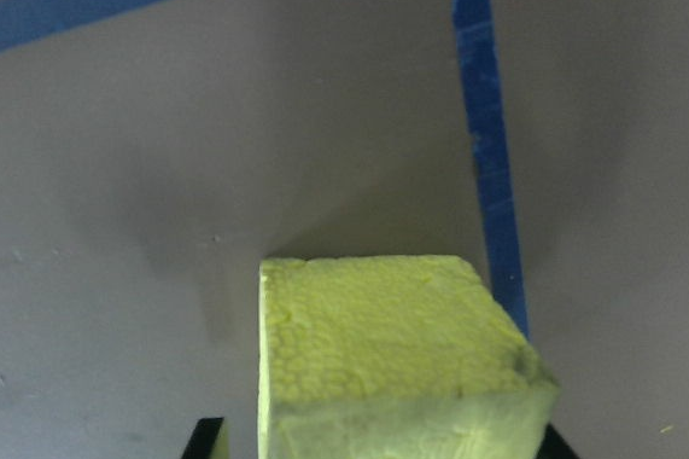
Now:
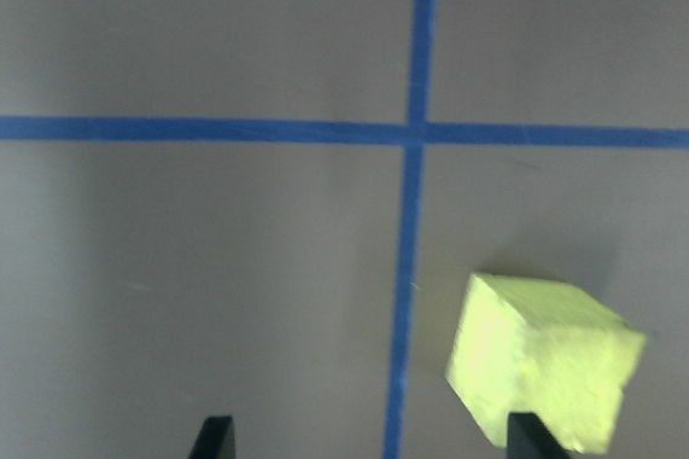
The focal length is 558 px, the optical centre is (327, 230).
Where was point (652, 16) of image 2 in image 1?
out of view
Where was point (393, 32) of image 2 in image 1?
out of view
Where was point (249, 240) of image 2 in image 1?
out of view
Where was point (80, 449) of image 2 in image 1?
out of view
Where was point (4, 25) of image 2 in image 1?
out of view
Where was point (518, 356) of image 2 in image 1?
moved
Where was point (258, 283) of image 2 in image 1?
out of view
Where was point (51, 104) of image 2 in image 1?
out of view
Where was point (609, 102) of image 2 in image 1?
out of view
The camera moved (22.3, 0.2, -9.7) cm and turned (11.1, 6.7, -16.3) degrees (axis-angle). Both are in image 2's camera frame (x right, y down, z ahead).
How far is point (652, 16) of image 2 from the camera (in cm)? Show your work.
Same point in image 1: out of view, so can't triangulate
Depth by eye ≈ 26.7 cm
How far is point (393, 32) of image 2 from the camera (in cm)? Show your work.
Same point in image 1: out of view, so can't triangulate
Depth by eye ≈ 25.2 cm
